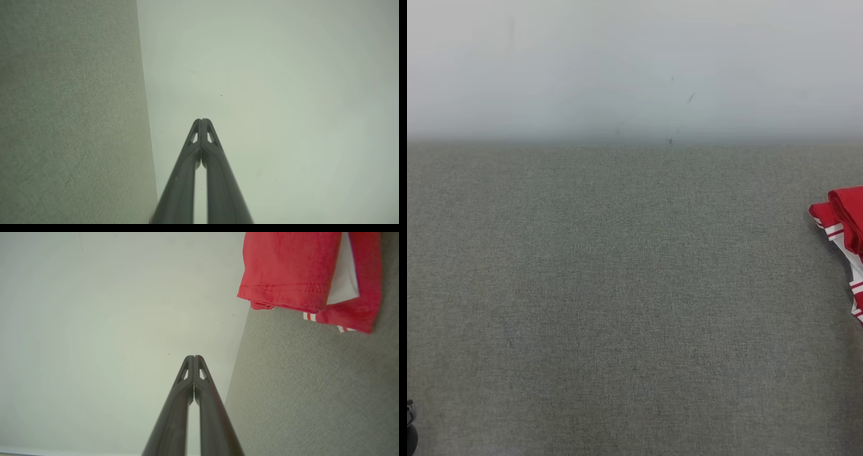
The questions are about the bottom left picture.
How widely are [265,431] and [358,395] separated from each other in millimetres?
192

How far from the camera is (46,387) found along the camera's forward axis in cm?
59.1

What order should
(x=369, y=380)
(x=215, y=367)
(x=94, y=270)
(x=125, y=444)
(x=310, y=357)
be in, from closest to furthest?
(x=369, y=380) < (x=310, y=357) < (x=94, y=270) < (x=215, y=367) < (x=125, y=444)

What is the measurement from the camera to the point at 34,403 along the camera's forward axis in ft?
2.008

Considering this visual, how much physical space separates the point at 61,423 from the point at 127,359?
484 millimetres

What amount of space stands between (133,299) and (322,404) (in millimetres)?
520

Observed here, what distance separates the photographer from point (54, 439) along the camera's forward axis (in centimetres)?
71.3

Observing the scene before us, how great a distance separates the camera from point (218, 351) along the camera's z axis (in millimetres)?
603

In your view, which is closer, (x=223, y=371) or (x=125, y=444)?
(x=223, y=371)

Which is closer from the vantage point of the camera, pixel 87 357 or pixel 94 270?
pixel 94 270

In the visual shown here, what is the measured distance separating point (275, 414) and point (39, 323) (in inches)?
28.81

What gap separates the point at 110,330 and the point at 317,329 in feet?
1.865

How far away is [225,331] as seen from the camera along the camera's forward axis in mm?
565

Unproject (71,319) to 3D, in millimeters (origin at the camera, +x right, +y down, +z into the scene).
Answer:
(-424, -82, 499)

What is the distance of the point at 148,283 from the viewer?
47.5 cm

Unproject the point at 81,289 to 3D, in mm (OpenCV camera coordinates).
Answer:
(-365, -170, 462)

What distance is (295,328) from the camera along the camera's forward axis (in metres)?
0.216

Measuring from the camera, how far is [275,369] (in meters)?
0.262

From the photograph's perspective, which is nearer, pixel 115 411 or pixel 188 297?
pixel 188 297

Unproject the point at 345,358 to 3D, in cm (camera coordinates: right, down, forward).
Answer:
(13.9, 1.4, 14.2)

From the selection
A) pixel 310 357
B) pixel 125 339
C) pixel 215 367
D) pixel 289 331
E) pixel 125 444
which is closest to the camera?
pixel 310 357

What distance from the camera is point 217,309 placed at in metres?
0.524

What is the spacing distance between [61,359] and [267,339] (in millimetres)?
699
